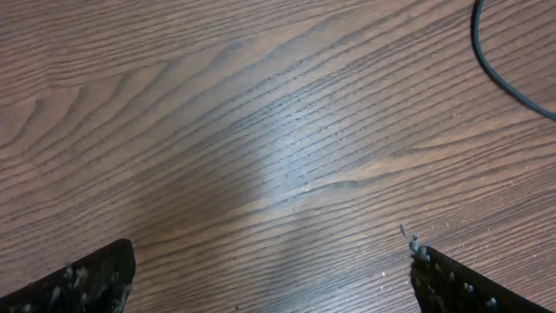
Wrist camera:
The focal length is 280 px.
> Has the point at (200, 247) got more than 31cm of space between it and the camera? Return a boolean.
False
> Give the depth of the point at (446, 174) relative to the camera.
22.5cm
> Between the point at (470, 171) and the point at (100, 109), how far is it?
29.0cm
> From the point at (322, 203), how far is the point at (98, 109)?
17.9cm
